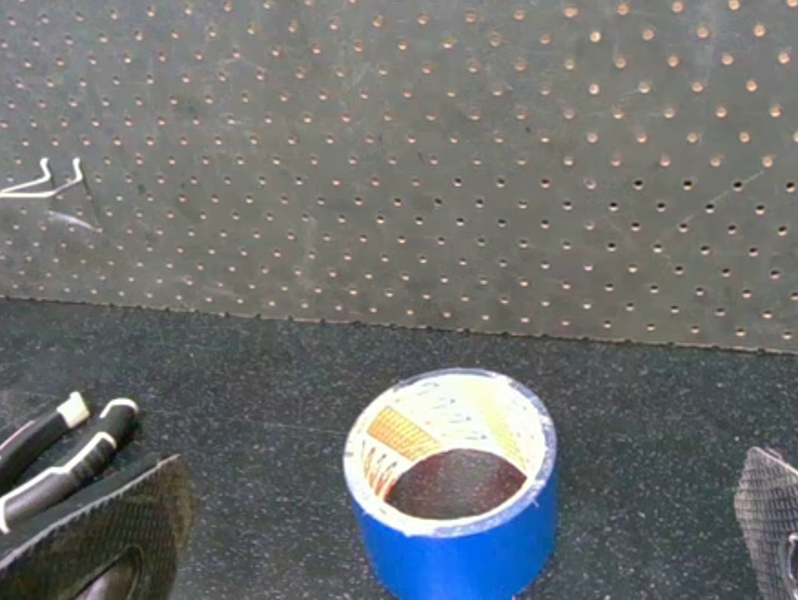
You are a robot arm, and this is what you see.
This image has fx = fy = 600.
To face the pliers near (53,487) head-on, the hand should translate 211 mm to the left and 161 mm down.
For the fingertips to be even with the tape near (452,480), the arm must advance 136 mm.
The horizontal and vertical correction to target the tape near (452,480) is 9 mm to the left and 151 mm down.
The approach depth from the fingertips to the pliers near (53,487) is about 136 mm.
